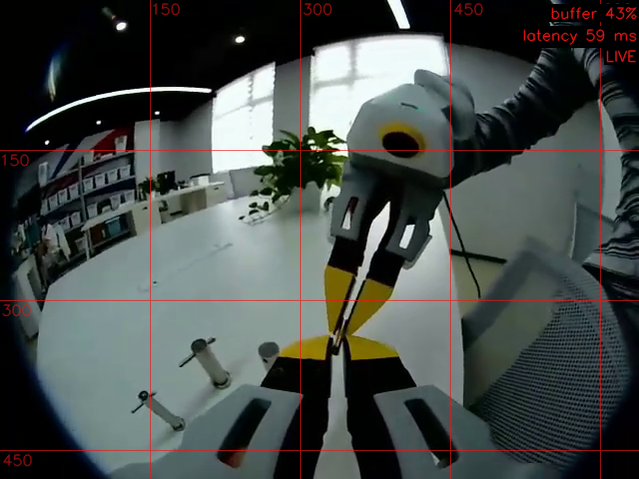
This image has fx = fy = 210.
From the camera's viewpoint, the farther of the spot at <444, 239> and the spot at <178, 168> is the spot at <178, 168>.
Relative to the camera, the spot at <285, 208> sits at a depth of 0.9 m.
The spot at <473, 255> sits 2.0 m from the camera.
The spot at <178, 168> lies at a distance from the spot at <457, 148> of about 6.3 m.
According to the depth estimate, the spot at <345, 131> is 2.4 m from the camera.
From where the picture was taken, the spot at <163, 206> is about 3.2 m away.
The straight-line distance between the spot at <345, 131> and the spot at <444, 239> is 2.4 m.
